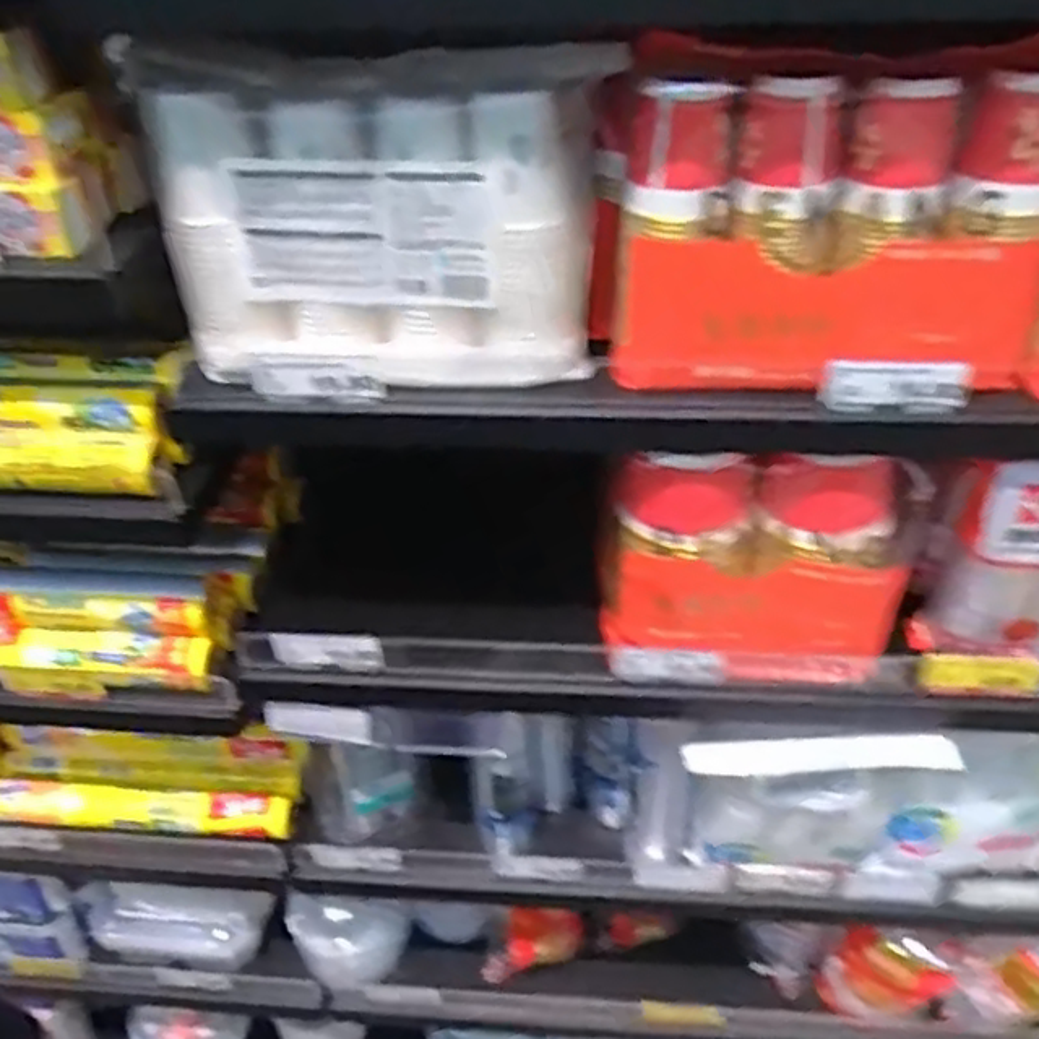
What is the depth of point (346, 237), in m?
0.62
